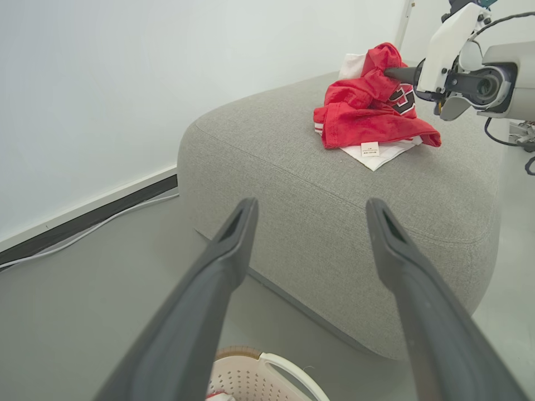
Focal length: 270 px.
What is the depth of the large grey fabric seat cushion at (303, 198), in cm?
41.6
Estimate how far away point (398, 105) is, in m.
0.435
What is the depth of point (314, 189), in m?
0.365
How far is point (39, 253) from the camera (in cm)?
56.1
